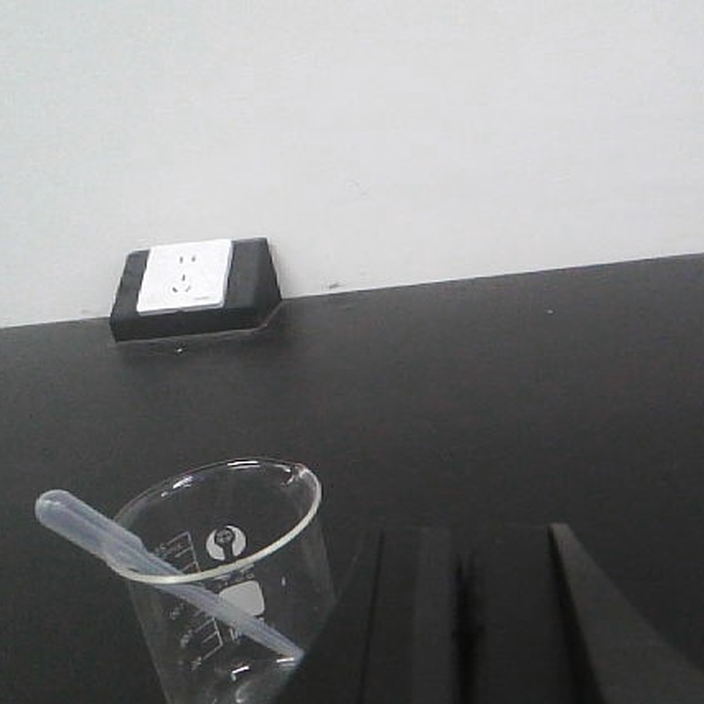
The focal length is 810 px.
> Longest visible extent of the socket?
15.2 cm
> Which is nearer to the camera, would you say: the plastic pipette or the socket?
the plastic pipette
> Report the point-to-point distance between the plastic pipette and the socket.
56.8 cm
